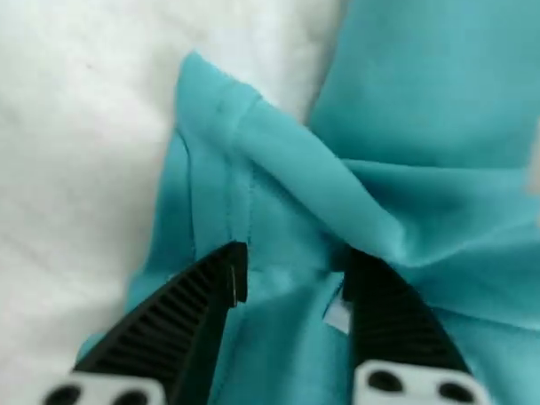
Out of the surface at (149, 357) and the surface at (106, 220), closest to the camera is the surface at (149, 357).
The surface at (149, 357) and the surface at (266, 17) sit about 9 centimeters from each other.
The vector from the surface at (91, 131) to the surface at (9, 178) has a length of 3 centimeters.
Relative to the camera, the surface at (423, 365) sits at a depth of 8 centimeters.
